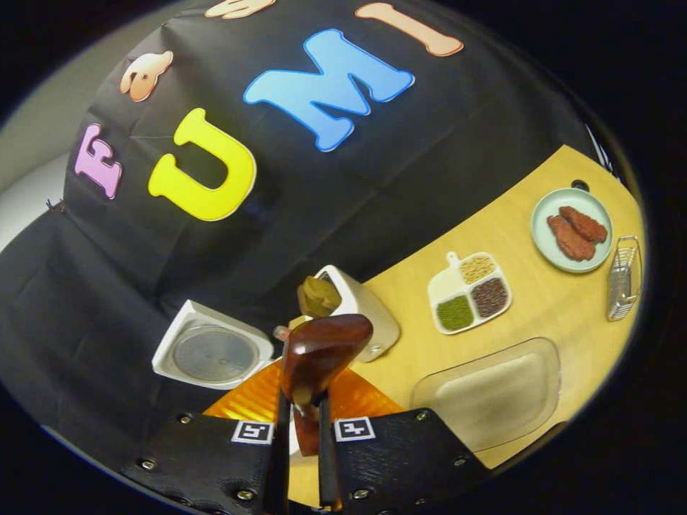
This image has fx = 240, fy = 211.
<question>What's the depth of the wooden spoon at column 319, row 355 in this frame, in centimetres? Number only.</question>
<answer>7.1</answer>
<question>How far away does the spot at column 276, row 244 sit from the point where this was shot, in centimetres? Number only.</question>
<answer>63.4</answer>
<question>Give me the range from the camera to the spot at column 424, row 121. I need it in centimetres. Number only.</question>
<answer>44.1</answer>
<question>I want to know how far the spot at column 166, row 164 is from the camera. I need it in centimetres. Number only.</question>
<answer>42.8</answer>
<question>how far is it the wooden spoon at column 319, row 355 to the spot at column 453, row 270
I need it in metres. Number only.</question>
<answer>0.473</answer>
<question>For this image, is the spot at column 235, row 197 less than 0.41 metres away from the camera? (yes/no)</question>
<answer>no</answer>
